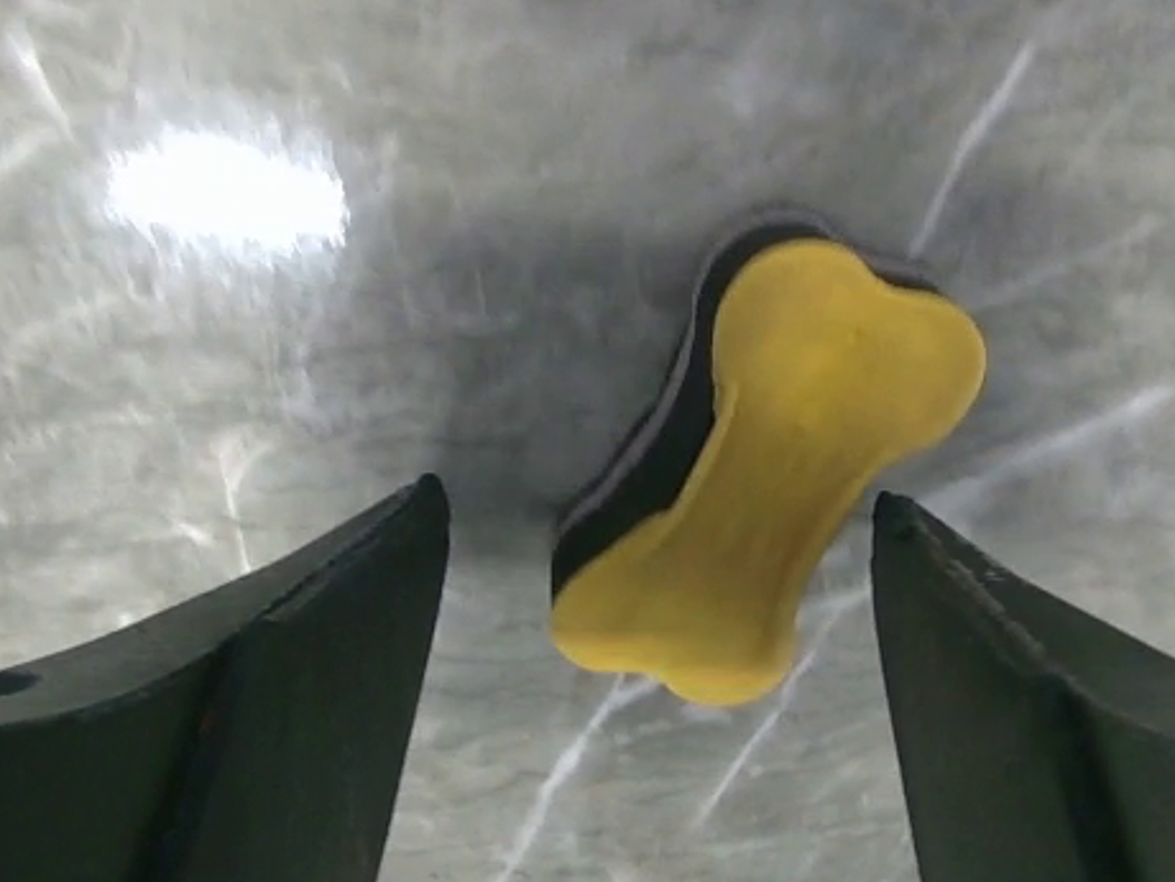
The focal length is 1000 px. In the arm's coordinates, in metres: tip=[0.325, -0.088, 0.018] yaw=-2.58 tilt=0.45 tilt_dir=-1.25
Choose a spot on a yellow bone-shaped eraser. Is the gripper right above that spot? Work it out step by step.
Yellow bone-shaped eraser: at (844, 371)
Where the gripper would land: (656, 511)
Error right in the image ≈ 0.024 m
Error up in the image ≈ 0.027 m
Image right, in the arm's axes = (cos(yaw), sin(yaw)) = (cos(-2.58), sin(-2.58)) = (-0.846, -0.533)
Image up, in the arm's axes = (-sin(yaw), cos(yaw)) = (0.533, -0.846)
Move = error right × image right + error up × image up = 0.024 × (-0.846, -0.533) + 0.027 × (0.533, -0.846) = (-0.006, -0.036) m
New position = tip + move = (0.325, -0.088) + (-0.006, -0.036) = (0.319, -0.124) m
Length of the move = √((-0.006)² + (-0.036)²) = 0.036 m
Lined up (within 0.02 m)? 0.036 ≥ 0.02, so no
